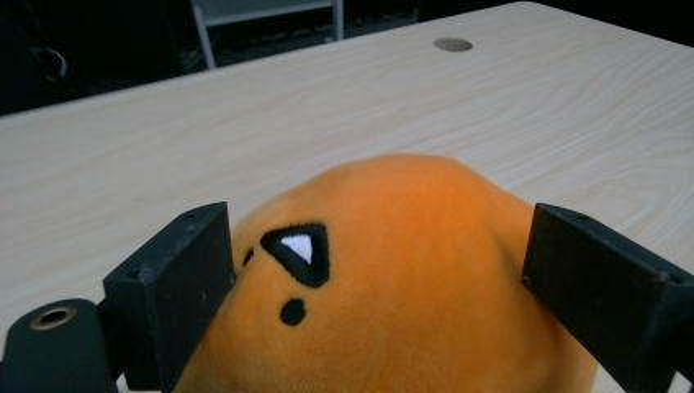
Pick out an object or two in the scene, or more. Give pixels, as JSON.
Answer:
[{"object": "orange plush", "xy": [393, 277]}]

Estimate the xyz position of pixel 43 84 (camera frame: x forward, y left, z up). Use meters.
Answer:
(1.153, 0.993, 0.368)

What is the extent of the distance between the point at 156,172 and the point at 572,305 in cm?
28.3

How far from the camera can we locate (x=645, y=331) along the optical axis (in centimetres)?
6.5

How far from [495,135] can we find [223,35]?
200.7 cm

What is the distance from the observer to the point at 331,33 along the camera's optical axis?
2.148 m

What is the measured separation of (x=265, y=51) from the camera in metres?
2.019

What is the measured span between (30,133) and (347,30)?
6.935 feet

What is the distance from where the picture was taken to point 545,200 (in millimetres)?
250

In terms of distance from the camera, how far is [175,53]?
145.9 centimetres

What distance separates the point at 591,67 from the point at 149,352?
1.633ft

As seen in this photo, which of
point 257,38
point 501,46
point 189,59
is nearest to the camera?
point 501,46

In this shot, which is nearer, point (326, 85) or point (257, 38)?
point (326, 85)

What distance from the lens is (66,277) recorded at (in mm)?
208

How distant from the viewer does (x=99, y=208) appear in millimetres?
248

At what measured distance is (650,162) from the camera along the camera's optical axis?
280 millimetres

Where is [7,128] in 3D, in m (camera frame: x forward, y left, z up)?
(0.323, 0.310, 0.062)

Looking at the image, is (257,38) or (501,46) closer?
(501,46)
